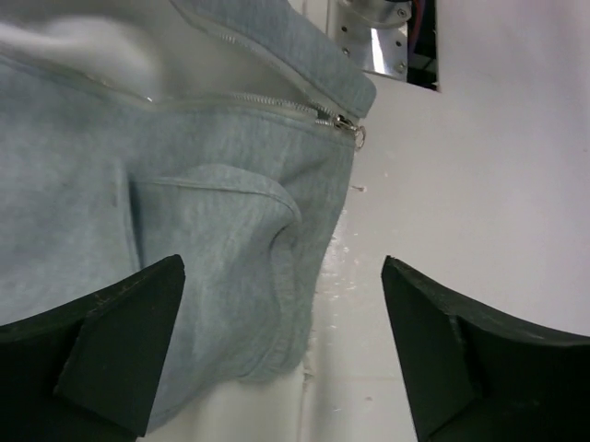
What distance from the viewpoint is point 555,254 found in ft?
1.231

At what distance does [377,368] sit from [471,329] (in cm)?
24.9

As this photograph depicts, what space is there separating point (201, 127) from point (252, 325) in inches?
5.41

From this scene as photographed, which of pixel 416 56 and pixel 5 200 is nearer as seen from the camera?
pixel 5 200

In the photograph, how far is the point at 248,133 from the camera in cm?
23.5

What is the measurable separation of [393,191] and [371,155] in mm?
40

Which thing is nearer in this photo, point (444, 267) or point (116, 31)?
point (116, 31)

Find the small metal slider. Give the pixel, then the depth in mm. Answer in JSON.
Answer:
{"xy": [347, 122], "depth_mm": 265}

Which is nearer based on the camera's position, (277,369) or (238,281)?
(238,281)

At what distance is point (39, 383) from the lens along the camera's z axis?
0.067 metres

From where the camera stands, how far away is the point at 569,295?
37.0 centimetres

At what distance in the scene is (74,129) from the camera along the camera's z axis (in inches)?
10.10

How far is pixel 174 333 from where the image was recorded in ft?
0.674

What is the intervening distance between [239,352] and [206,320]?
45mm

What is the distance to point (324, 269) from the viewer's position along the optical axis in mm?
306

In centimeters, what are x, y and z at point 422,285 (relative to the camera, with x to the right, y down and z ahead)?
(3.7, 1.9, 10.8)

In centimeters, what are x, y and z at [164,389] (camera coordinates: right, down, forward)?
(-7.6, 9.5, 20.3)

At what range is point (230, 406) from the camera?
0.890ft
